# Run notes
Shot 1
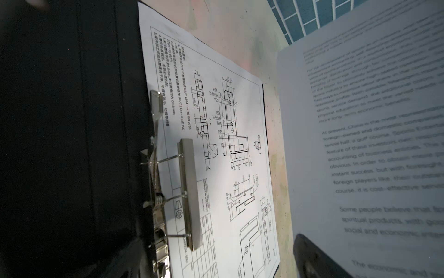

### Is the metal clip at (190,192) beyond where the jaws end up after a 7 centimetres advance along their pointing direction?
no

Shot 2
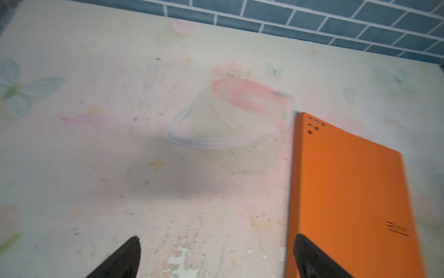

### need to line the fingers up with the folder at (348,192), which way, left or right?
Pretty sure it's right.

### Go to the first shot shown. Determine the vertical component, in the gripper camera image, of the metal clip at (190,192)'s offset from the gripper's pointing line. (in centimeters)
That's 0.6 centimetres up, gripper frame.

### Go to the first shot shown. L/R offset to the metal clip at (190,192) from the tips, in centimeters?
Probably 1.9 centimetres to the left.

